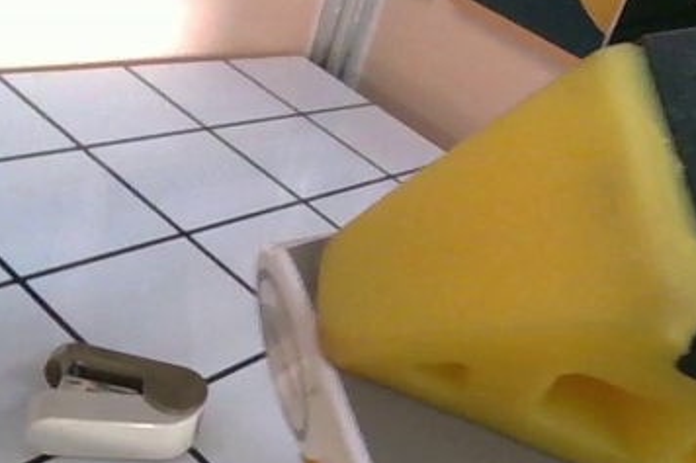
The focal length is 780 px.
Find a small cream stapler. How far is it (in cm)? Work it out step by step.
Pixel: (112, 405)
Opposite edges: (39, 392), (195, 428)
Apparent size = sqrt((195 - 39)^2 + (428 - 392)^2) = 160 px
Actual size ≈ 6.0 cm
Depth = focal length * actual size / apparent size = 780 * 6.0 / 160 = 29.2 cm
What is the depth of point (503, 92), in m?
0.70
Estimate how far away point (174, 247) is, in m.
0.43
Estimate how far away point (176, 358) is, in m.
0.37
